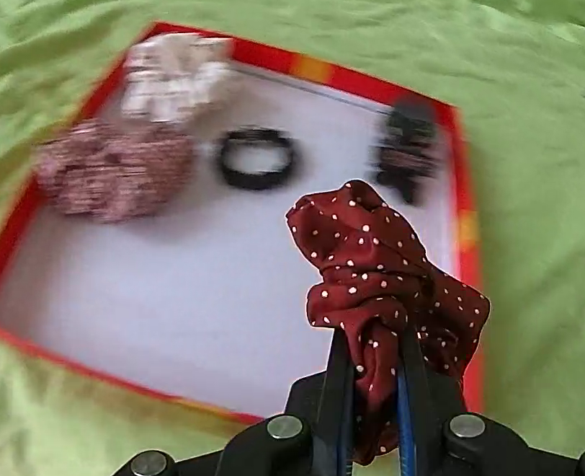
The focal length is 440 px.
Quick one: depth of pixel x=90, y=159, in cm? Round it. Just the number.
23
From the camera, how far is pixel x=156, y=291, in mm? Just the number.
233
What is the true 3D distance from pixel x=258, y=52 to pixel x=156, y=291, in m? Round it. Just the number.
0.21
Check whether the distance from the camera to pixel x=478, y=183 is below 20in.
yep
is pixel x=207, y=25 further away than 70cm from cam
nope
